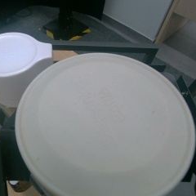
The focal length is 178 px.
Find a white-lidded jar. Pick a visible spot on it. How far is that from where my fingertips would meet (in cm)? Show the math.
Where the fingertips would meet: at (89, 108), depth ≈ 11.2 cm
White-lidded jar: at (104, 122), depth ≈ 7.1 cm
Ahead = object depth - fingertip depth = 7.1 - 11.2 = -4.1 cm
Right of the fingertips ≈ 0.3 cm
Down from the fingertips ≈ 0.3 cm
Distance = sqrt(ahead^2 + right^2 + down^2) = sqrt((-4.1)^2 + 0.3^2 + 0.3^2) = 4.1 cm
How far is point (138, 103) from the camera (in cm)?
7.6
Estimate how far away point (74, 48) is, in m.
0.279
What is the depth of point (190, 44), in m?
1.641
